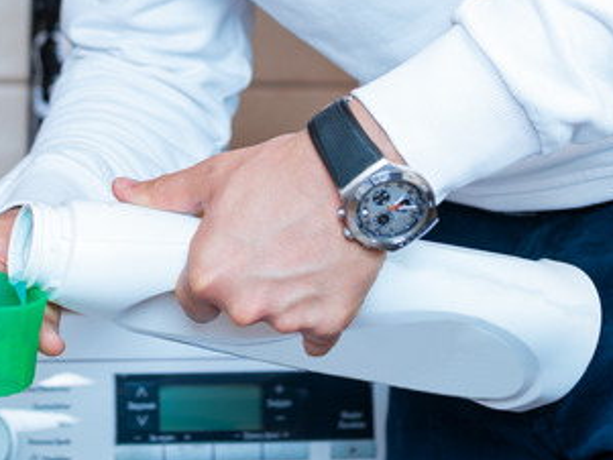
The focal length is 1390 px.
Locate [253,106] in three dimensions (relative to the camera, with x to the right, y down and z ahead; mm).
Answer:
(-58, -134, 1504)

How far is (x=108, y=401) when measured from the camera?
0.95m

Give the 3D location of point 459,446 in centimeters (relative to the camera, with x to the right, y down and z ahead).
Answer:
(9, 14, 87)

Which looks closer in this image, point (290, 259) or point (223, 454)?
point (290, 259)

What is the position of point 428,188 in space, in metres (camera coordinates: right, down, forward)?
(0.05, -0.02, 0.59)

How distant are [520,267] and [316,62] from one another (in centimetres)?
82

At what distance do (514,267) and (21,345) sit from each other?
0.88 feet

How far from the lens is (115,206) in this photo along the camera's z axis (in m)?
0.61

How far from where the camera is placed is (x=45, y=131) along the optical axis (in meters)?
0.84

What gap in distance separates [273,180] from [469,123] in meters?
0.09

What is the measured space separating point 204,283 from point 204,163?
73mm

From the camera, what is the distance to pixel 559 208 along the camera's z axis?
79cm

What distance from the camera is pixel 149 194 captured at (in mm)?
640

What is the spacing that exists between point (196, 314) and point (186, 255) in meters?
0.03

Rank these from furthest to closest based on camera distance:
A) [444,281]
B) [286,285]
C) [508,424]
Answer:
1. [508,424]
2. [444,281]
3. [286,285]

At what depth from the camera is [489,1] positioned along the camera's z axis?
598mm

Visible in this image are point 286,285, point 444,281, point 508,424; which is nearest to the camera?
point 286,285

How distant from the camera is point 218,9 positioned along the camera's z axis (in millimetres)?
950

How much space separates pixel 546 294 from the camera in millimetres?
717

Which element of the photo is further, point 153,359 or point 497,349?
point 153,359

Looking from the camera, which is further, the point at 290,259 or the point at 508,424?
the point at 508,424

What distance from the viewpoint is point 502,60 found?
58 centimetres

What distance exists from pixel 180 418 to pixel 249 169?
394 mm
